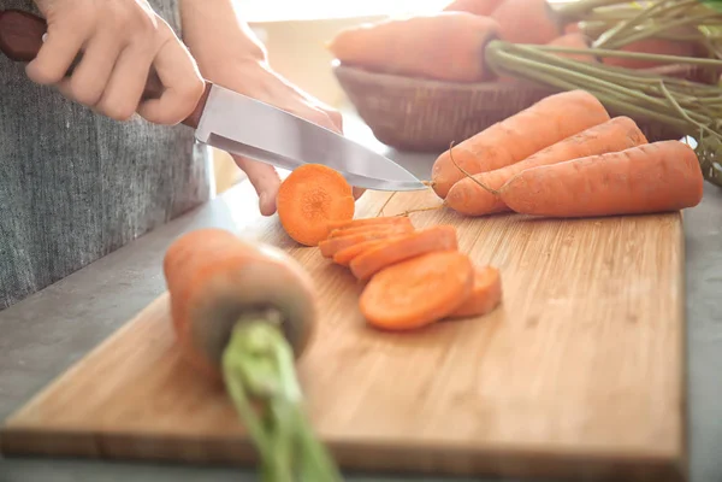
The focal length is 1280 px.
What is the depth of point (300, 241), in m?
0.711
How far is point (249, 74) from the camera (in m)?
0.786
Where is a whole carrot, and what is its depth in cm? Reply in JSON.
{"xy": [611, 182], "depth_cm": 72.3}
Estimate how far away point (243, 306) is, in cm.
51.8
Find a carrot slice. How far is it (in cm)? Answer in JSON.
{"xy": [418, 291], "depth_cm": 58.8}
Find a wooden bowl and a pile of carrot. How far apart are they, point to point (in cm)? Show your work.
Wooden bowl: pixel (451, 107), depth ~ 90.7 cm
Pile of carrot: pixel (567, 165), depth ~ 73.9 cm
Offset across the image ~ 7.5 cm
Depth offset = 90.7 - 73.9 = 16.8 cm
Straight-line distance = sqrt(offset across the image**2 + depth offset**2) = sqrt(7.5**2 + 16.8**2) = 18.4 cm
